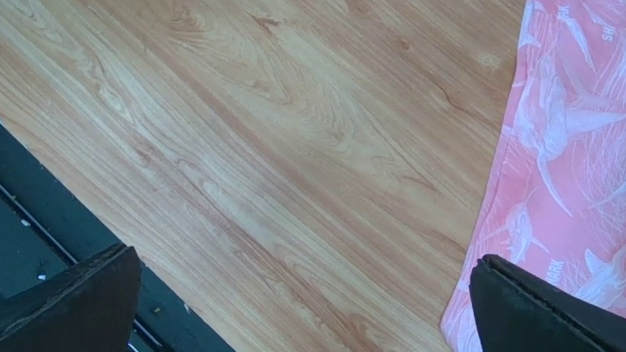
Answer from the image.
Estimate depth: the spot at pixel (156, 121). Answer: Approximately 44.1 centimeters
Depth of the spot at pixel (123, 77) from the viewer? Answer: Approximately 45.0 centimeters
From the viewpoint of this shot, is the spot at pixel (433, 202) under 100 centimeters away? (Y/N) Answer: Y
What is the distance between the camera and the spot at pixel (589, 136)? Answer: Approximately 42.0 centimeters
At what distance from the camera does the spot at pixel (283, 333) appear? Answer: Approximately 40.3 centimeters
